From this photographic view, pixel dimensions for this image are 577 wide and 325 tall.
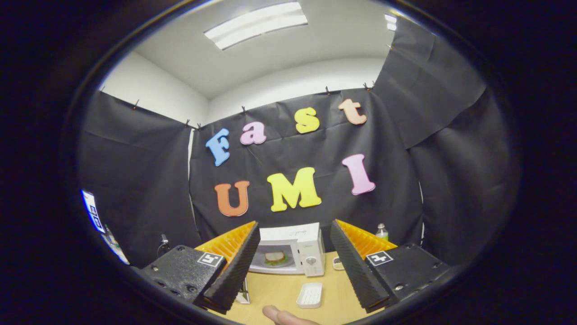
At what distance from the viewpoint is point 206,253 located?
0.072 meters

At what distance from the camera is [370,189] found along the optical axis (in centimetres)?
86.5

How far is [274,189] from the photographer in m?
1.038

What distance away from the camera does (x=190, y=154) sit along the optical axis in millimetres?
1094

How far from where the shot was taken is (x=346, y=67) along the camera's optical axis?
1591 millimetres

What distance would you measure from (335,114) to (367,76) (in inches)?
47.92

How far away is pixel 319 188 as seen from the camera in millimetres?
973

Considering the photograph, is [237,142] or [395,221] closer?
[395,221]

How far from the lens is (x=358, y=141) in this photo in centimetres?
98.4

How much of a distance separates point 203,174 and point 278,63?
220.0 cm

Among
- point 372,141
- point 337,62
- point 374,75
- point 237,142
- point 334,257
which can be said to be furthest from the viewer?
point 337,62

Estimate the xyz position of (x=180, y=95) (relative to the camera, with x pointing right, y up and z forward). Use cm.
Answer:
(-171.4, 123.8, 152.4)

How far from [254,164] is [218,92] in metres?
2.130

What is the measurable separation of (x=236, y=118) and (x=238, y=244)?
4.404ft

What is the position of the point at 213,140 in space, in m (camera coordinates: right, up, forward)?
(-0.672, 0.247, 1.139)

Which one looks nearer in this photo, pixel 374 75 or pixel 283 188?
pixel 283 188

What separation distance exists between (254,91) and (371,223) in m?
2.270

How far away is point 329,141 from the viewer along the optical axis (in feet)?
3.421

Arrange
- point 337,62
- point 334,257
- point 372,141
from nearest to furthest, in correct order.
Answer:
1. point 334,257
2. point 372,141
3. point 337,62

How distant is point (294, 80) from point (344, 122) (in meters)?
1.239

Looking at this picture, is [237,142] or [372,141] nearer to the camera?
[372,141]

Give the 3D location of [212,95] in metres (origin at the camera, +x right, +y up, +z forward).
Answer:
(-1.469, 1.494, 2.164)

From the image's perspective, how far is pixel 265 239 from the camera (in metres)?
0.553
